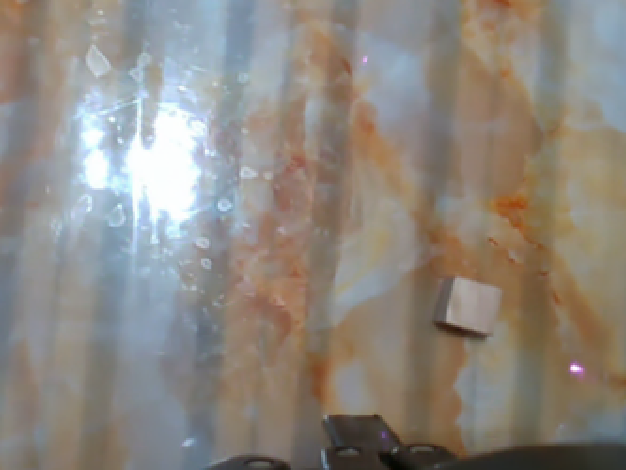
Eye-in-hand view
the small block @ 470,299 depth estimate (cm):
34
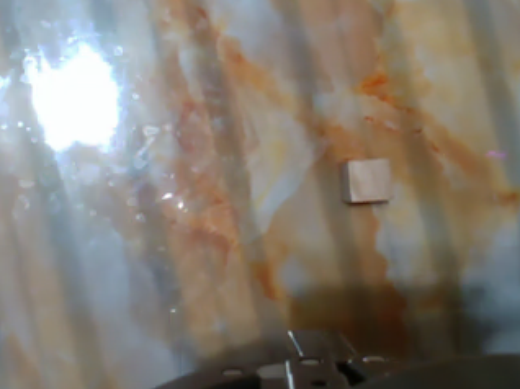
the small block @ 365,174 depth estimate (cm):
35
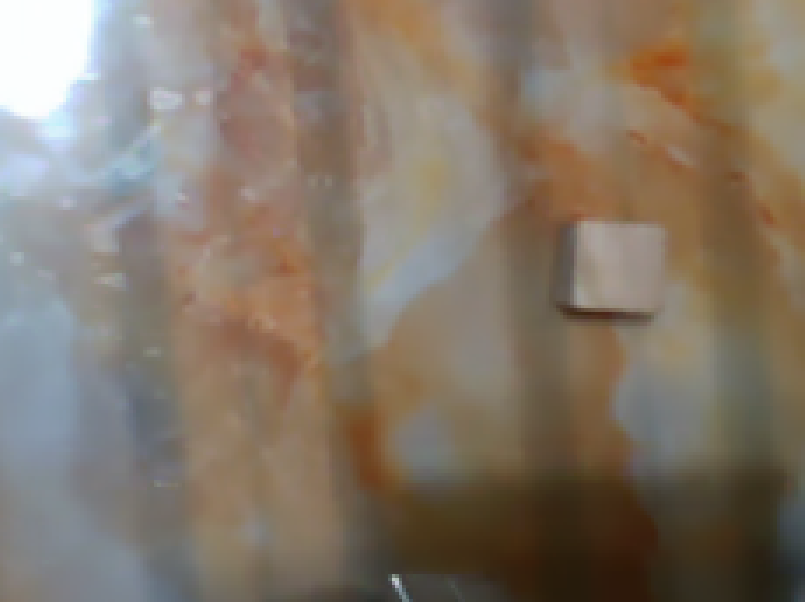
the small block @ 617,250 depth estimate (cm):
34
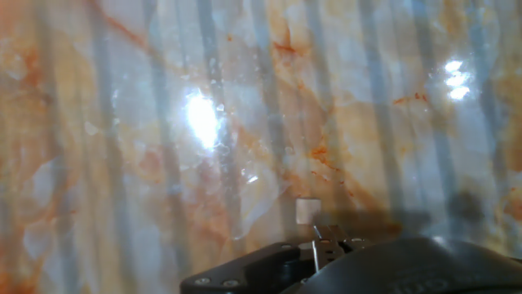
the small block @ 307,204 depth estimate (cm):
29
